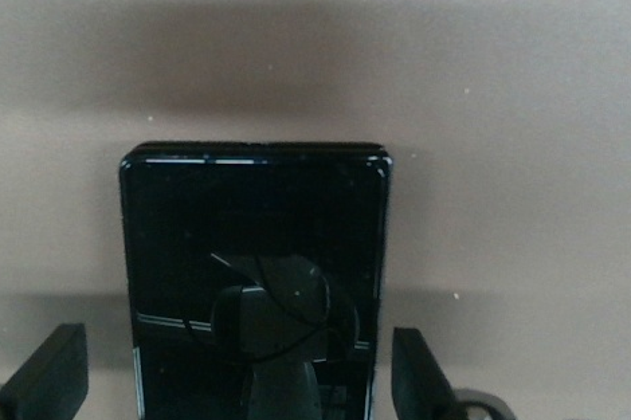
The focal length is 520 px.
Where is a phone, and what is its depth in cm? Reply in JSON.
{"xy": [255, 242], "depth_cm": 13.7}
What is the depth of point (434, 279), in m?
0.155
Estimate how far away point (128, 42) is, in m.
0.133
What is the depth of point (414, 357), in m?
0.128
